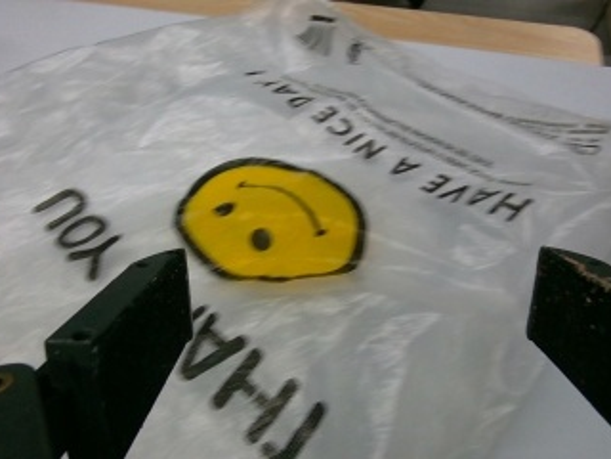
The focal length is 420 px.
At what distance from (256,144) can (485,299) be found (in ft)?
0.526

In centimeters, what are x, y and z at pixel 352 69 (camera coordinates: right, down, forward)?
(3.3, -11.3, 29.3)

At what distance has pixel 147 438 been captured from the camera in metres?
0.169

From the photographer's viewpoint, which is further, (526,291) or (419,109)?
(419,109)

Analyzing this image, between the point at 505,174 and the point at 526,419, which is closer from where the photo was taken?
the point at 526,419

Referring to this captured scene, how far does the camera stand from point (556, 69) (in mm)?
299

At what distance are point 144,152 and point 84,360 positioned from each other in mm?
236

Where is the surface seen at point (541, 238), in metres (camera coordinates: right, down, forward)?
(0.125, 0.005, 0.216)

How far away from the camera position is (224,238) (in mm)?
223

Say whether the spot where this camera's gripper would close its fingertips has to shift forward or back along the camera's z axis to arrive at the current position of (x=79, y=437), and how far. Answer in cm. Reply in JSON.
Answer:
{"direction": "back", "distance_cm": 4.7}

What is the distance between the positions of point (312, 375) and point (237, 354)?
35mm

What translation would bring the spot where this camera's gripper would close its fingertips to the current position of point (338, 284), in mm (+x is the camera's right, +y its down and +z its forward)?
(4, 21, 94)

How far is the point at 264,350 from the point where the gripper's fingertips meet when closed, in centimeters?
9.5

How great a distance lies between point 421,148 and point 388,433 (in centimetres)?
16.8

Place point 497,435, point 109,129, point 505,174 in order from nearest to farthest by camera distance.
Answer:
1. point 497,435
2. point 505,174
3. point 109,129

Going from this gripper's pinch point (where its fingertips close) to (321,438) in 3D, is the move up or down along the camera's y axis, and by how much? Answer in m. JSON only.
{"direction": "down", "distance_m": 0.077}

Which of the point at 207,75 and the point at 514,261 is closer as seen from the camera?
the point at 514,261

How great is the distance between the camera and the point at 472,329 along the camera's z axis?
188 mm

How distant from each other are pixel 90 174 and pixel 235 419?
0.183 metres

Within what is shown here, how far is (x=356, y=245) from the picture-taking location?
21.7cm

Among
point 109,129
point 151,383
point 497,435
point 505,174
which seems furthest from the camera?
point 109,129

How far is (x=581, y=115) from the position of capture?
10.58 inches

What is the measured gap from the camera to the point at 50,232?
24.2 centimetres

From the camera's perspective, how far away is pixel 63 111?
0.309m

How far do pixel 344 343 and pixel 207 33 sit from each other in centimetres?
29.6

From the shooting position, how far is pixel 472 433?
163mm

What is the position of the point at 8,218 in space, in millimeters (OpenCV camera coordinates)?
(-176, -6, 250)
